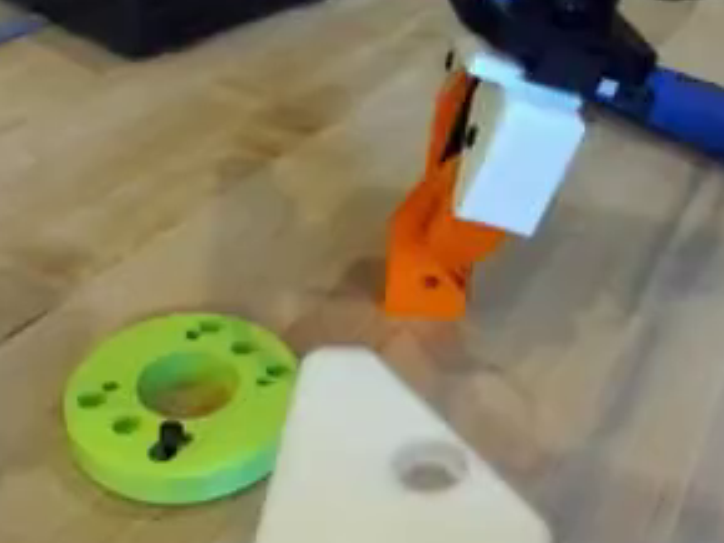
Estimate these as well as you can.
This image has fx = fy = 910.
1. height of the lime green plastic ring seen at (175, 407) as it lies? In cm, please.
2.3
